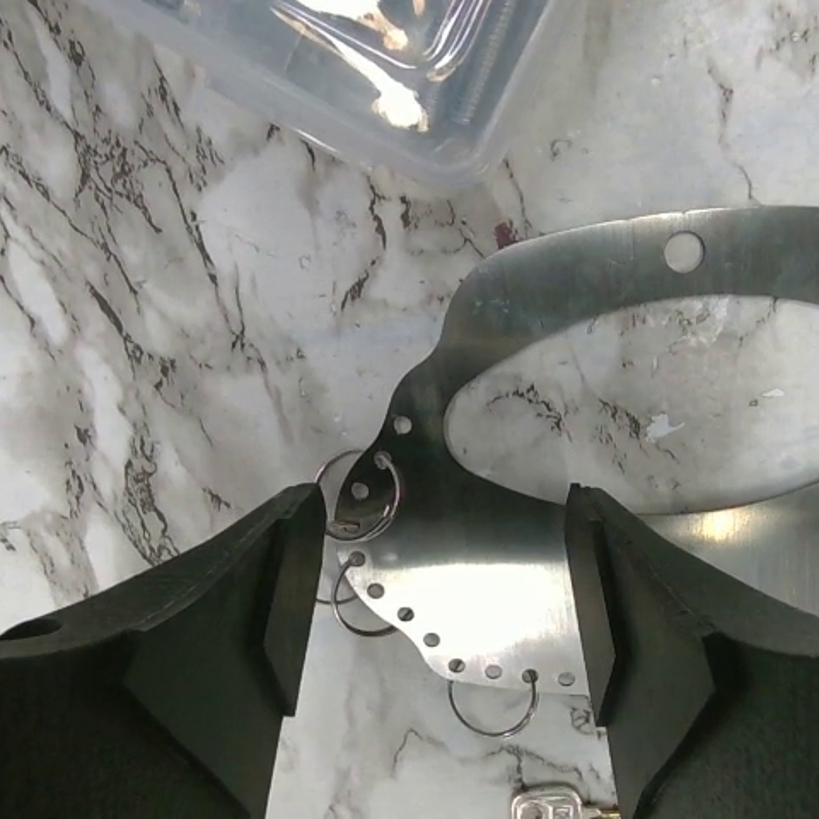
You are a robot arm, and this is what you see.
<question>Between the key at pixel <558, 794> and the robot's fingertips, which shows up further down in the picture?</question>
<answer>the key at pixel <558, 794></answer>
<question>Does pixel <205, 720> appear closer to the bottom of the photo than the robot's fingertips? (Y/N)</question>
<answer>Y</answer>
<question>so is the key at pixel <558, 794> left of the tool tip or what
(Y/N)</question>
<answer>N</answer>
